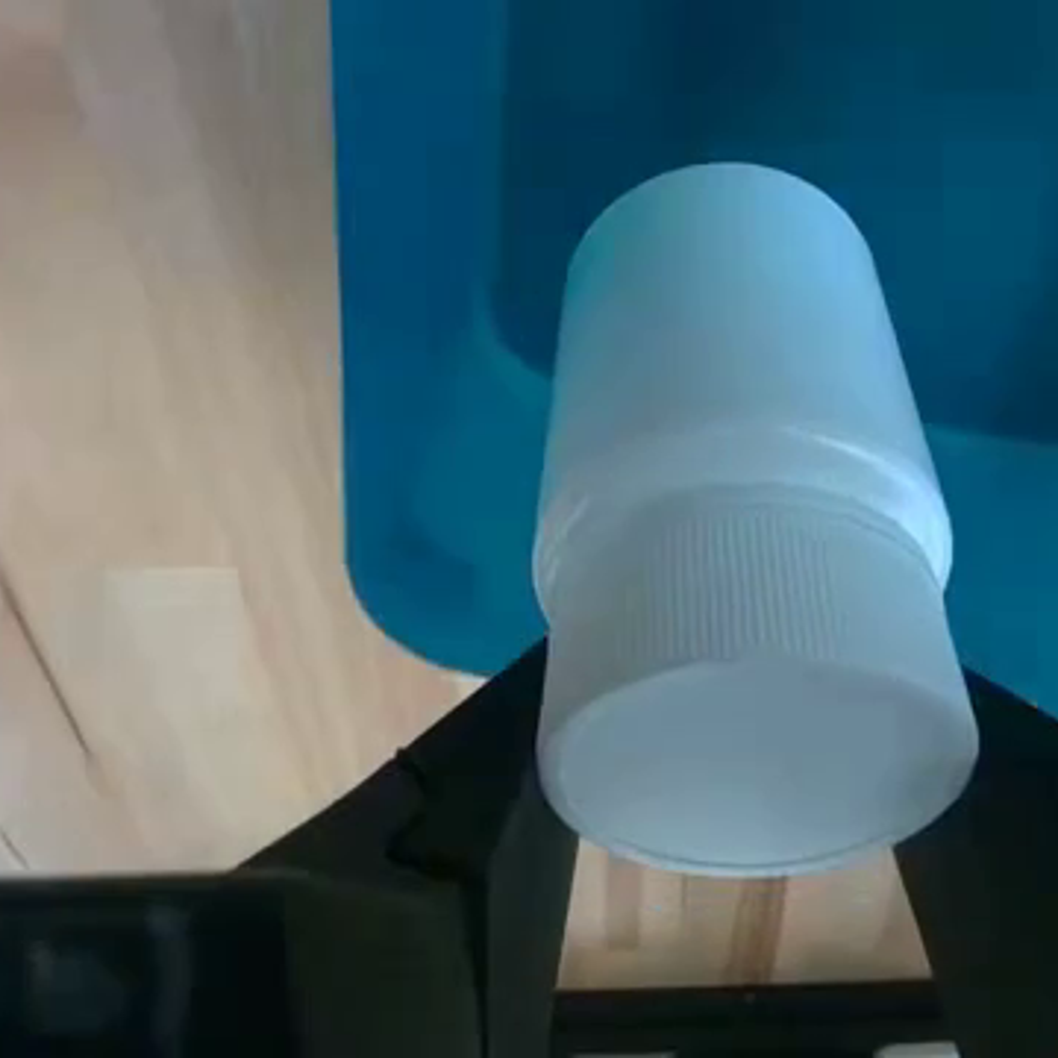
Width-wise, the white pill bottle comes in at 3.8 cm.
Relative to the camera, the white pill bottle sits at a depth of 8.0 cm.
